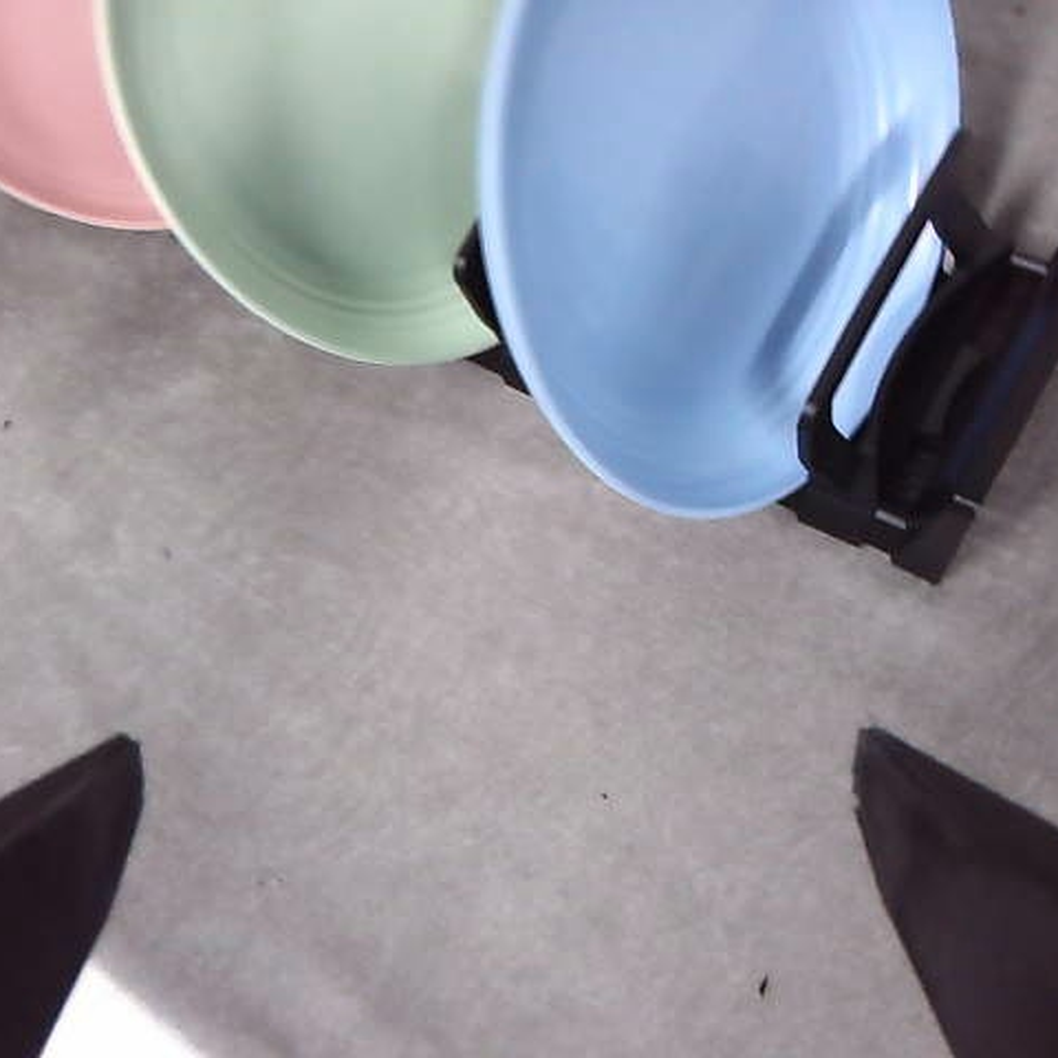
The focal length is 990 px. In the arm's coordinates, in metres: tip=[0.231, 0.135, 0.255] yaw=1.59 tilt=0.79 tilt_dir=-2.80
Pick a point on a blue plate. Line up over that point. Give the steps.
Blue plate: pixel (704, 245)
Spot straight below the gripper: (704, 856)
Gap right in the image ~ 0.019 m
Gap up in the image ~ 0.179 m
Image right, in the arm's axes = (cos(yaw), sin(yaw)) = (cos(1.59), sin(1.59)) = (-0.019, 1.000)
Image up, in the arm's axes = (-sin(yaw), cos(yaw)) = (-1.000, -0.019)
Move = gap right * image right + gap up * image up = 0.019 * (-0.019, 1.000) + 0.179 * (-1.000, -0.019) = (-0.179, 0.016) m
Goal = tip + move = (0.231, 0.135) + (-0.179, 0.016) = (0.052, 0.151) m
Length of the move = sqrt((-0.179)**2 + 0.016**2) = 0.180 m
Lined up before the move (within 0.02 m)? 0.180 >= 0.02, so no
